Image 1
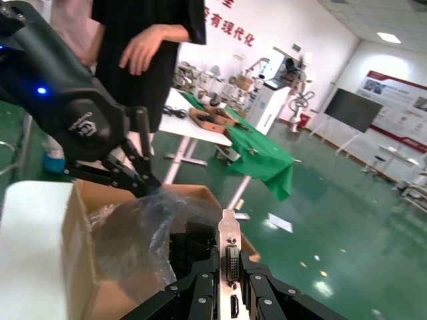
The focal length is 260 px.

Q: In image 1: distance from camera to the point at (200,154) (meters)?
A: 3.32 m
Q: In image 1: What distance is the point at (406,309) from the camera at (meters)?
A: 2.18 m
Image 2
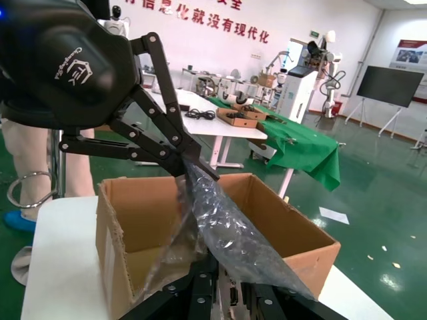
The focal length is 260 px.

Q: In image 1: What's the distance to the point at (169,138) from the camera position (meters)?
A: 3.35 m
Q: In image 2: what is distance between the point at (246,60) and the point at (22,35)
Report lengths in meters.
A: 6.72 m
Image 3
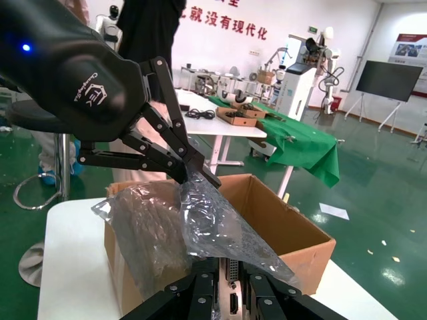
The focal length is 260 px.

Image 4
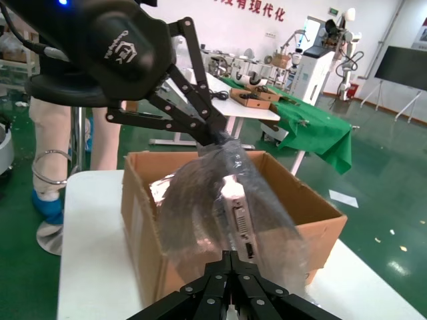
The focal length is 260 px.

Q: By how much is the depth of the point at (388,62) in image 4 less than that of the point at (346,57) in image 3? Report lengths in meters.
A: 0.94 m
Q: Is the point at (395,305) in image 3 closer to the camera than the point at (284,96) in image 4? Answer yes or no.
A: Yes
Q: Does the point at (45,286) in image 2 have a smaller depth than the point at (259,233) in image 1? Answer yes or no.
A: Yes
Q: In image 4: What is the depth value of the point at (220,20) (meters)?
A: 5.68 m
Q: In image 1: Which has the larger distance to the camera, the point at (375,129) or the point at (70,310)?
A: The point at (375,129)
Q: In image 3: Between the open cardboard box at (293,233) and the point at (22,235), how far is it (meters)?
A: 1.59 m
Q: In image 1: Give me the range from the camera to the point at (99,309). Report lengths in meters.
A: 0.36 m
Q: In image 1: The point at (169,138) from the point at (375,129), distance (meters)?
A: 5.35 m
